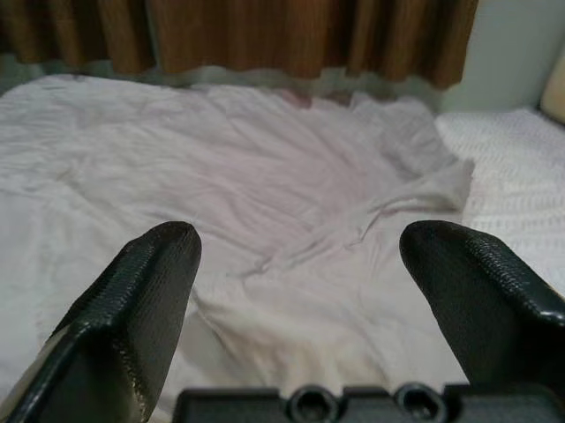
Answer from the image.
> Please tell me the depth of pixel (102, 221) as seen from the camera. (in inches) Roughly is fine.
Roughly 23 inches from the viewpoint.
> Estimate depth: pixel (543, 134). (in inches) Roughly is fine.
About 42 inches.
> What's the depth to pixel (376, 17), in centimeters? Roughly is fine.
101 centimeters or so.
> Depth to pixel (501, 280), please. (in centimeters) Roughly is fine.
The camera is 7 centimeters from pixel (501, 280).
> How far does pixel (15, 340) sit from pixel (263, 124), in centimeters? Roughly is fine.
Around 72 centimeters, point to point.
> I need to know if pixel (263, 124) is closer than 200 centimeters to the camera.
Yes.
